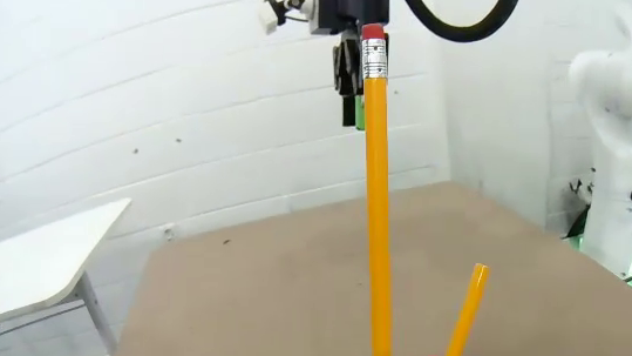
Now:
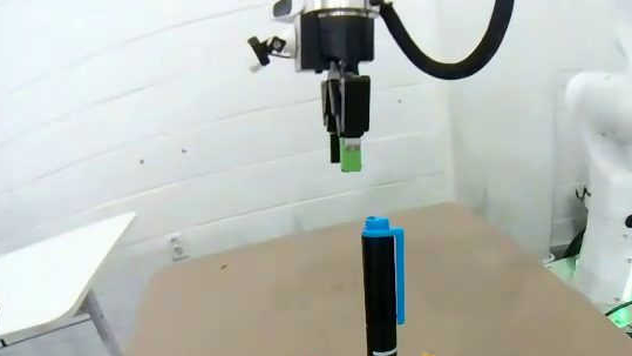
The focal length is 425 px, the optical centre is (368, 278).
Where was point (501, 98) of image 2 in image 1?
[496, 89]
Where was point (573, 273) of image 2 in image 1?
[578, 250]
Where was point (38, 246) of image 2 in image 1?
[30, 233]
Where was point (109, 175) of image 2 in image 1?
[103, 165]
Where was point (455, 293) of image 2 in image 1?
[469, 258]
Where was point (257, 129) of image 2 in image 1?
[253, 119]
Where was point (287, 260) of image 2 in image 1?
[293, 233]
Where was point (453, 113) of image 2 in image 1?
[448, 104]
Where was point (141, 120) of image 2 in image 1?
[136, 109]
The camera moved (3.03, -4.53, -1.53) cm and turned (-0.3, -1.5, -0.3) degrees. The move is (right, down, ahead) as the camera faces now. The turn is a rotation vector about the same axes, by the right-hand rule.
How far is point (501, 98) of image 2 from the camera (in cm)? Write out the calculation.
Same point in image 1: (496, 89)
Lens distortion: too large to triangulate
Depth by eye ≈ 166.2 cm
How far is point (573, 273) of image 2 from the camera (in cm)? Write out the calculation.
Same point in image 1: (578, 250)
Lens distortion: too large to triangulate
Depth by eye ≈ 77.1 cm
